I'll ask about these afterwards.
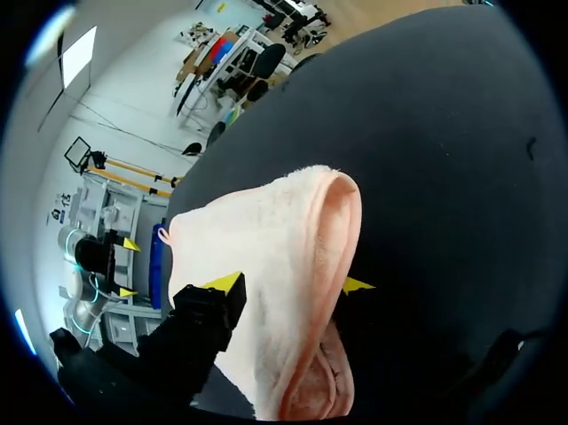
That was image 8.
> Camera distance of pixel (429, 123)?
9 cm
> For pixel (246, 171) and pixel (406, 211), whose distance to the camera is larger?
pixel (246, 171)
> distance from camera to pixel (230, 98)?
226 cm
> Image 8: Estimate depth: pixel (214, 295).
7 cm
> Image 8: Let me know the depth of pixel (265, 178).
20 cm
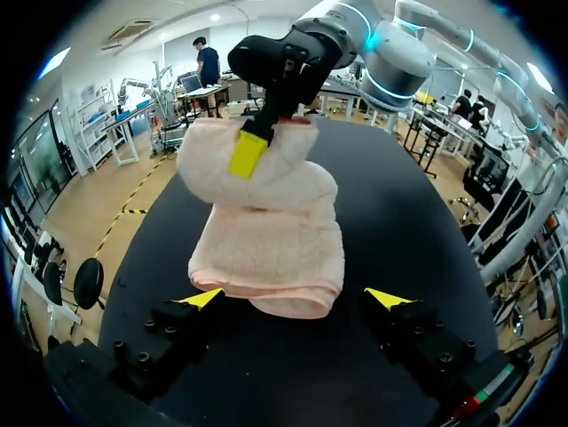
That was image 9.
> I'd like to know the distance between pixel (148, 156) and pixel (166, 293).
271 cm
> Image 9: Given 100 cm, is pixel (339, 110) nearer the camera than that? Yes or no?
no
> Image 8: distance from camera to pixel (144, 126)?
169 cm
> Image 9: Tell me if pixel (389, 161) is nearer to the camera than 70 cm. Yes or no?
yes
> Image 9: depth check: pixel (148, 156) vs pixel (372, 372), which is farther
pixel (148, 156)
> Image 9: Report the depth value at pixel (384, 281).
23 cm
